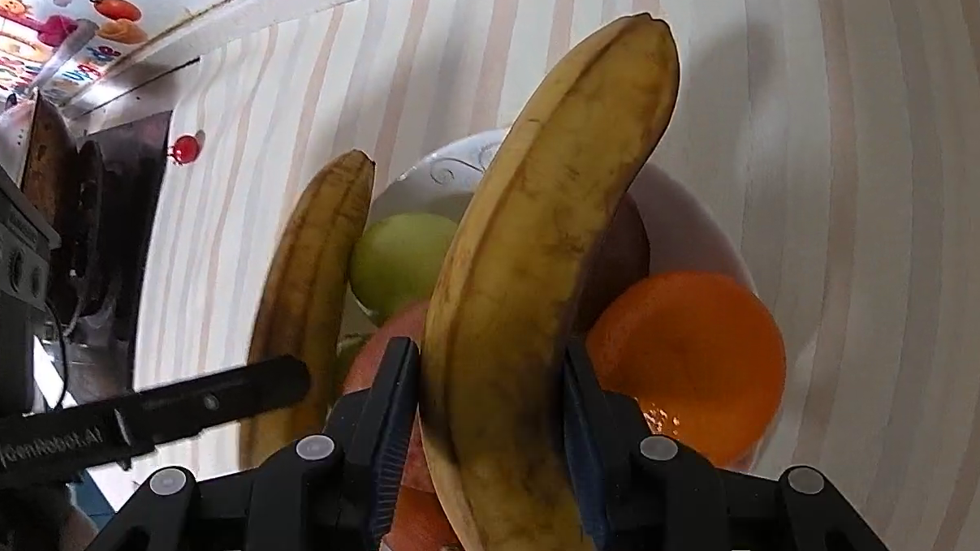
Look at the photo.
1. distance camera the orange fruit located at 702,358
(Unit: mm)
roughly 118 millimetres
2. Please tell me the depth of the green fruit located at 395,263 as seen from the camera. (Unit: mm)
roughly 193 millimetres
